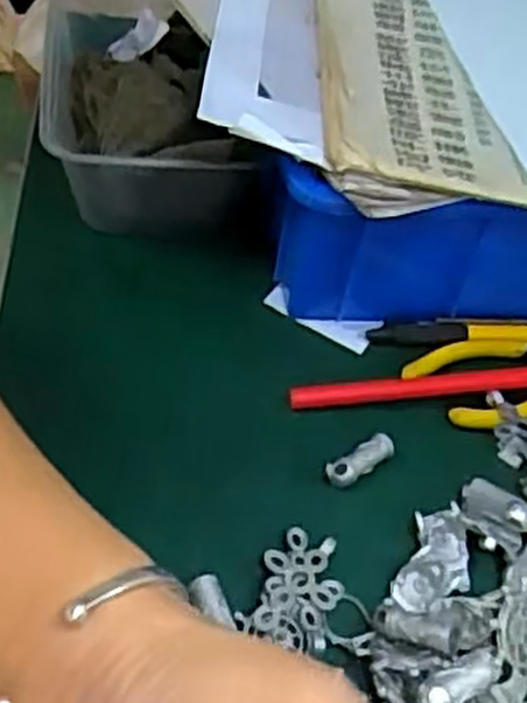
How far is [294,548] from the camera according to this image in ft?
1.135

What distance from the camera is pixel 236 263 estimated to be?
447 mm

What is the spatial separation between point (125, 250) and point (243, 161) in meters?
0.079

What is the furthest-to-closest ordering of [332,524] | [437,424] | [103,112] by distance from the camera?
1. [103,112]
2. [437,424]
3. [332,524]

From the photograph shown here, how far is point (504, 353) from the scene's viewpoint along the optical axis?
1.405 feet

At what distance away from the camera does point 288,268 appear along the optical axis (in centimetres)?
42.9

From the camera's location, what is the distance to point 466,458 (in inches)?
15.33

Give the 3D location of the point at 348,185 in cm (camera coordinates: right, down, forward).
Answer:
(3.3, -6.6, 35.2)

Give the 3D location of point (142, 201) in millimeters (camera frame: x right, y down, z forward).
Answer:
(-60, -75, 448)

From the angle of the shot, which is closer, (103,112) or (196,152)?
(196,152)

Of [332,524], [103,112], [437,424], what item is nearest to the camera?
[332,524]

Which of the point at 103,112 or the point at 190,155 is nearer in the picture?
the point at 190,155

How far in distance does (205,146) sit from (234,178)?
0.113 feet

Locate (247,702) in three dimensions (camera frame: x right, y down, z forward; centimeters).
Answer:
(-0.3, 7.3, 19.3)

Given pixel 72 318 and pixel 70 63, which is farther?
pixel 70 63

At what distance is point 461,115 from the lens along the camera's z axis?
1.295 ft

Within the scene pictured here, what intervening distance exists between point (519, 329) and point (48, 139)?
0.237 metres

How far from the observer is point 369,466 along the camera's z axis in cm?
37.1

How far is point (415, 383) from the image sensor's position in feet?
1.306

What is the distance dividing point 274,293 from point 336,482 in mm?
110

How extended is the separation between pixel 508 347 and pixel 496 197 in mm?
95

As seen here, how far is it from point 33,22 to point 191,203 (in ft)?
1.647

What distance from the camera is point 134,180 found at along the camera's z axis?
1.453 feet
